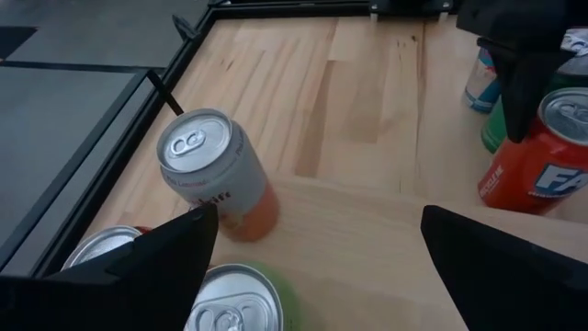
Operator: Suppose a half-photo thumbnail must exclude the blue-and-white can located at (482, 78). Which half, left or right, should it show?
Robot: Left
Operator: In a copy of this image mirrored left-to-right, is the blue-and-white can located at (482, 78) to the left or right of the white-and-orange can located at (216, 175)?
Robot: Left
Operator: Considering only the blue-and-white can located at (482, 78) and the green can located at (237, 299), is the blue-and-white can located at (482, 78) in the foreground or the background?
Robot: The background
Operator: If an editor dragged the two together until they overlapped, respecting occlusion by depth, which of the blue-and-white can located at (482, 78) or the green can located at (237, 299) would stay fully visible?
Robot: The green can
